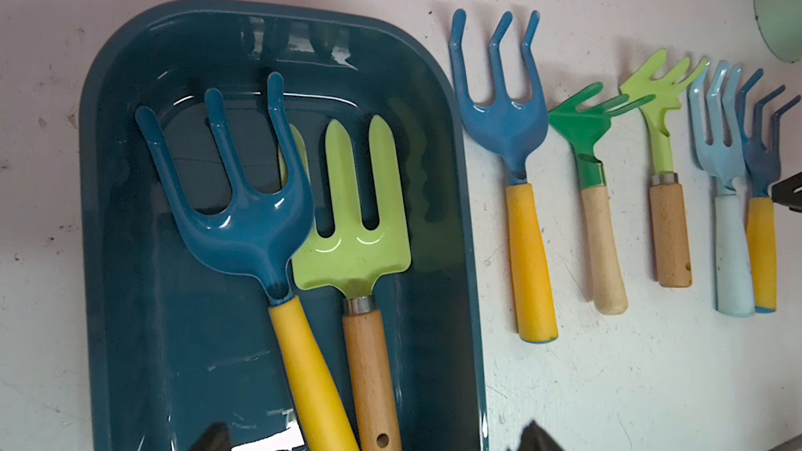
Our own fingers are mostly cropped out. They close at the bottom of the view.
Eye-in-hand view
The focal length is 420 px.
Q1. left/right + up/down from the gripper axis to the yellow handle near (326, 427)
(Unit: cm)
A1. Move 2.3 cm to the left and 10.5 cm down.

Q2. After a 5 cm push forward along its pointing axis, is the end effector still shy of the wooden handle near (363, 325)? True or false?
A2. True

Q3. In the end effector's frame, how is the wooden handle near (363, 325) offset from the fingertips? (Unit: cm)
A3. The fingertips will meet the wooden handle near (363, 325) after a gripper-frame move of 0.3 cm to the left, 6.8 cm down and 11.7 cm forward.

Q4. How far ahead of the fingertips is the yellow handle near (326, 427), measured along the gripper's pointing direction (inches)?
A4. Approximately 3.4 in.

